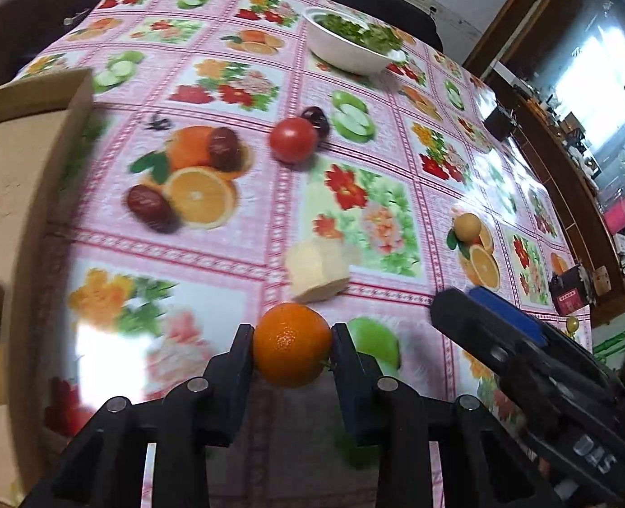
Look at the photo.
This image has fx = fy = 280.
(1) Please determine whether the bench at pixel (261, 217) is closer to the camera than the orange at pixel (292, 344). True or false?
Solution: False.
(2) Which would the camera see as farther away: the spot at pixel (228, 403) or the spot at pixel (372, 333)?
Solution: That would be the spot at pixel (372, 333).
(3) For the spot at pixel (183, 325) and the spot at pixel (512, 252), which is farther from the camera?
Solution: The spot at pixel (512, 252) is further away.
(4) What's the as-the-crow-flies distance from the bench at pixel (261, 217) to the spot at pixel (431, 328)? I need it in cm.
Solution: It's about 13.1 centimeters.
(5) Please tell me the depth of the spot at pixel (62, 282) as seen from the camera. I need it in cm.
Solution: It's 9.9 centimeters away.
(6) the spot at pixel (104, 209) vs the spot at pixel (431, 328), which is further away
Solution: The more distant is the spot at pixel (431, 328).
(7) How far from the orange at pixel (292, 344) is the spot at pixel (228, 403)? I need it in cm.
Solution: Estimated: 3.6 centimeters.
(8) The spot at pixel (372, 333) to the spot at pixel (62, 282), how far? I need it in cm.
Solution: Close to 17.4 centimeters.
